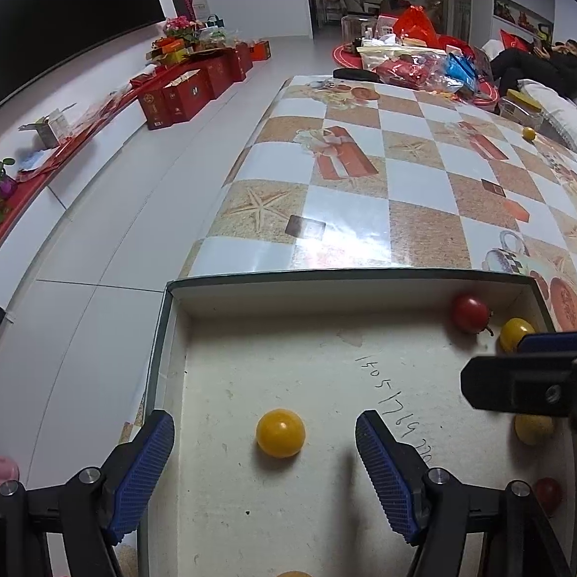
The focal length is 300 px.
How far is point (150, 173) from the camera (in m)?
1.253
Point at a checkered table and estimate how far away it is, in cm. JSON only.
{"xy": [424, 194], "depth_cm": 20.6}
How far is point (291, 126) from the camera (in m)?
0.263
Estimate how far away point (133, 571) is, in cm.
11.0
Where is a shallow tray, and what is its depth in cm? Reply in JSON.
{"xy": [173, 342], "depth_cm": 14.3}
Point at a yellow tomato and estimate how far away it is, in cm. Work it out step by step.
Position in the image: (279, 433)
Edge pixels: (255, 433), (306, 433)
Apparent size = 306 - 255 = 51 px
True size ≈ 2.1 cm
Depth = focal length * true size / apparent size = 300 * 2.1 / 51 = 12.4 cm
